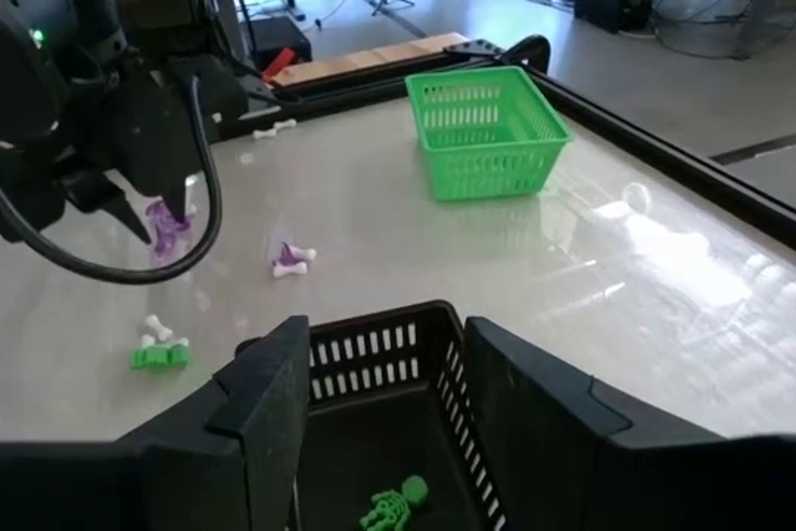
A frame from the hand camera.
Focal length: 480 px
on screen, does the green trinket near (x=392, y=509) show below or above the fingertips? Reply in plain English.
The green trinket near (x=392, y=509) appears below the fingertips in the photo.
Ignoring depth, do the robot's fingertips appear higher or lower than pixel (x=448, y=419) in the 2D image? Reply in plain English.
The robot's fingertips are higher in the 2D image.
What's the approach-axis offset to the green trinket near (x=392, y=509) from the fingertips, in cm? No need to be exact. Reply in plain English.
The approach-axis offset between the TCP and the green trinket near (x=392, y=509) is 6 centimeters.
